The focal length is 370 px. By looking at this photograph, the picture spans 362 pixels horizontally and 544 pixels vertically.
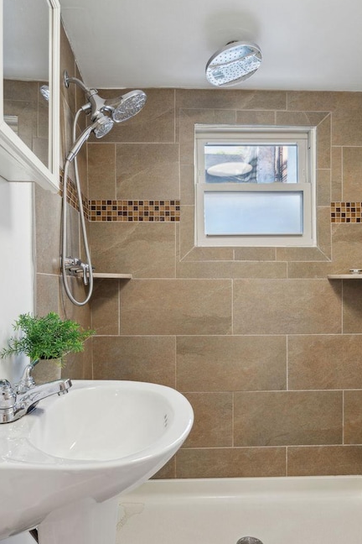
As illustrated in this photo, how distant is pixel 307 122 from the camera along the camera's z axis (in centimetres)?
216

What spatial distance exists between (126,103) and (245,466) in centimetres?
193

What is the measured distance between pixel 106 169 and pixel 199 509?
190cm

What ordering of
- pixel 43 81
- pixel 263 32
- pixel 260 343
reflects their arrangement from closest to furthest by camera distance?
pixel 43 81
pixel 263 32
pixel 260 343

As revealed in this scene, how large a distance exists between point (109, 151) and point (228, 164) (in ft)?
2.22

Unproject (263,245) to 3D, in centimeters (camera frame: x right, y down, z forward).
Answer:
(46, -14, 211)

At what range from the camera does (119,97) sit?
1657 mm

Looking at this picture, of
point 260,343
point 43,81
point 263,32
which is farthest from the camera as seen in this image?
point 260,343

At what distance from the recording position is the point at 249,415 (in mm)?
2023

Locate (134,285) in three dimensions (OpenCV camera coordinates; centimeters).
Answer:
(-26, 8, 206)

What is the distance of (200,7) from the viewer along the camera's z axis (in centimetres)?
157

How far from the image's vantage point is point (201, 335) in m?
2.06

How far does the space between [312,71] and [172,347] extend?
63.1 inches

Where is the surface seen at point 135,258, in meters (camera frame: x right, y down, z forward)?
(-0.25, -0.06, 2.07)

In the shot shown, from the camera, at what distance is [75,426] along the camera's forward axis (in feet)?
3.30

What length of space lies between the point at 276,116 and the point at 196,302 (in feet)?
3.70

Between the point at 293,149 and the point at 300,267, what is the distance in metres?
0.70

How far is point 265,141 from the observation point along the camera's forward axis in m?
2.23

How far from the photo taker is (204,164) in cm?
220

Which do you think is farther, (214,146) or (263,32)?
(214,146)

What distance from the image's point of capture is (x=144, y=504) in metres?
1.88

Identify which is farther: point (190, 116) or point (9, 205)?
point (190, 116)
